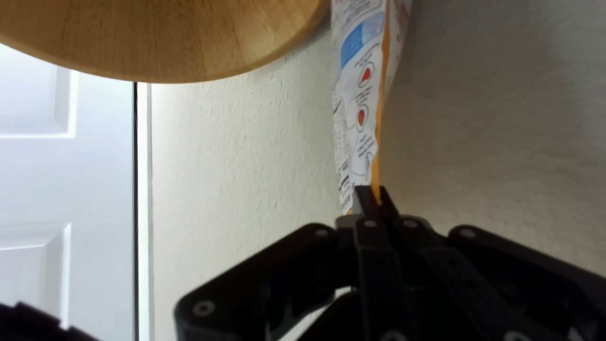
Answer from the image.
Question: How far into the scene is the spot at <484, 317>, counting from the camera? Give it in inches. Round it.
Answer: 3 inches

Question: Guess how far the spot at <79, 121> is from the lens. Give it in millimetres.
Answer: 748 millimetres

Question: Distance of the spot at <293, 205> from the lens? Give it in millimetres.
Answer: 385 millimetres

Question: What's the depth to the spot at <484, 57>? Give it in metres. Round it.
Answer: 0.25 metres

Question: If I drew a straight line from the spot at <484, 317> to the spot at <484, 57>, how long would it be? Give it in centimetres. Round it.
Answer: 22 centimetres

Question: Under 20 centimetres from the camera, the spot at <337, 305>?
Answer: yes

